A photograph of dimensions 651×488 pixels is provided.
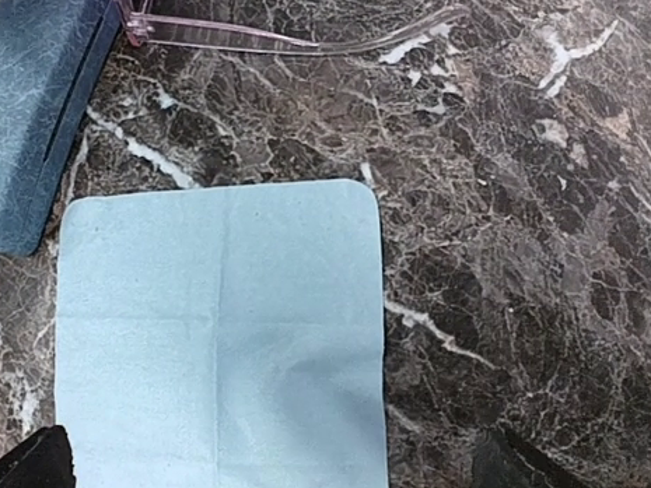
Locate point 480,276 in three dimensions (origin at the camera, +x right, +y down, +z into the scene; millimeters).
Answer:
(58, 12, 174)

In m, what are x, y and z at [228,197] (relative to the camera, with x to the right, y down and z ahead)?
(-0.038, -0.018, 0.186)

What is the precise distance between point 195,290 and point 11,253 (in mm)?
82

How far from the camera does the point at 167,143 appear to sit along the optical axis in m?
0.193

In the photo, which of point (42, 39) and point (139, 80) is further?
point (139, 80)

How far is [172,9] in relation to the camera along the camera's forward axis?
20.9 centimetres

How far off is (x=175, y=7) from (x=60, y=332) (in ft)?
0.535

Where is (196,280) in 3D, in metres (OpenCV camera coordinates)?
(-0.049, 0.014, 0.179)

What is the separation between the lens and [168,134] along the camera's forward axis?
0.194m

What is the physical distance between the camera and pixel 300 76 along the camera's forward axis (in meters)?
0.196

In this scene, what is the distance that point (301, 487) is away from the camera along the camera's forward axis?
0.161m

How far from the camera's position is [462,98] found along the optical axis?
189 millimetres

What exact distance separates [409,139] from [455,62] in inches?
1.73

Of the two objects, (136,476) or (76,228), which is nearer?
(136,476)

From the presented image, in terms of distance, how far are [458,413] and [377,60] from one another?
0.145m

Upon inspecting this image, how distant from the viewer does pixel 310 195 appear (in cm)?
18.4

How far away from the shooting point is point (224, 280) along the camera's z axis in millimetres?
179

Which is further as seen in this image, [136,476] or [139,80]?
[139,80]

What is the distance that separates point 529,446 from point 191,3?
0.228 m

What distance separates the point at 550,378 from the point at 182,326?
0.464ft

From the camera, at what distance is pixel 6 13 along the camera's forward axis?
0.579ft
